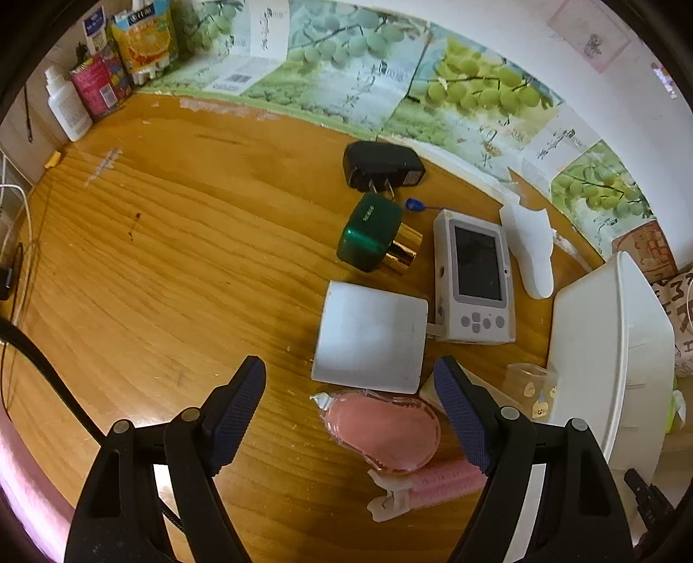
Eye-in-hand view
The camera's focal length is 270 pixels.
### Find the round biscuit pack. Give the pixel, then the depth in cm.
not in view

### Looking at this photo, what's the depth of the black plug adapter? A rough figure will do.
17 centimeters

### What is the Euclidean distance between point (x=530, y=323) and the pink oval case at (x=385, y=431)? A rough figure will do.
15 centimeters

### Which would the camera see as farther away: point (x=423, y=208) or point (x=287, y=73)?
point (x=287, y=73)

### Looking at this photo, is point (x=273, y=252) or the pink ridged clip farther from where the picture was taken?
point (x=273, y=252)

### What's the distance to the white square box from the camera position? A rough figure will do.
13 centimeters

